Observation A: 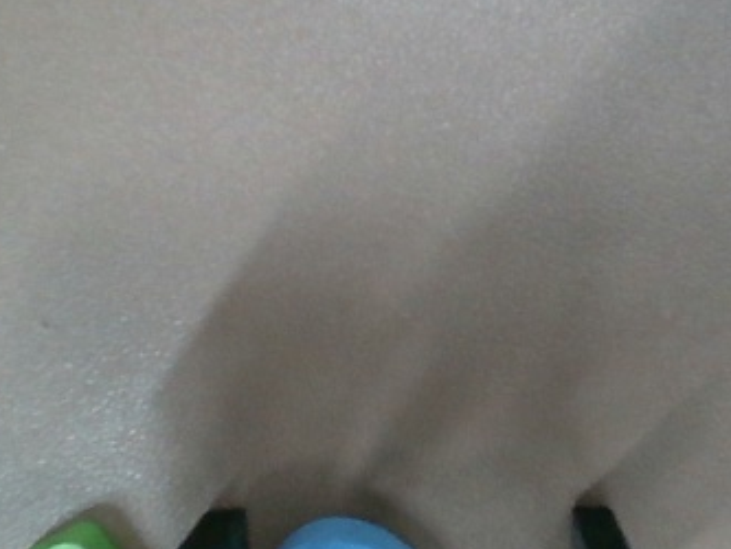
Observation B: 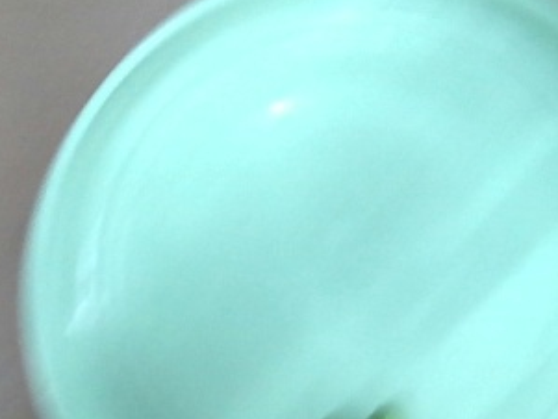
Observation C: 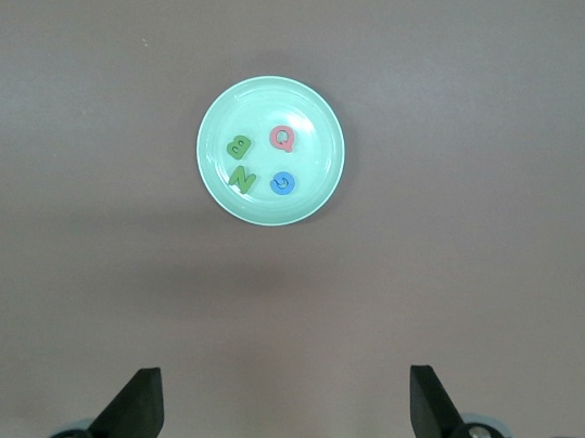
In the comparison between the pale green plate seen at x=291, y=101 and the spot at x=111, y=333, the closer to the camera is the pale green plate seen at x=291, y=101.
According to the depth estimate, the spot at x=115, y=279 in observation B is 219 millimetres from the camera.
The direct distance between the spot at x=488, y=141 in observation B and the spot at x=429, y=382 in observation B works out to 80 millimetres.
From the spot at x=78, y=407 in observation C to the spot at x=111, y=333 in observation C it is 144 millimetres.
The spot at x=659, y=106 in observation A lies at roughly 133 millimetres from the camera.
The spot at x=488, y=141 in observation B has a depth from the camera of 219 millimetres.
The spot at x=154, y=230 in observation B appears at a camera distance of 219 millimetres.
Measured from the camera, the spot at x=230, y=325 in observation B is 226 millimetres away.
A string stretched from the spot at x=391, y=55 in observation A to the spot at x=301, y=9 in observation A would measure 16 millimetres.
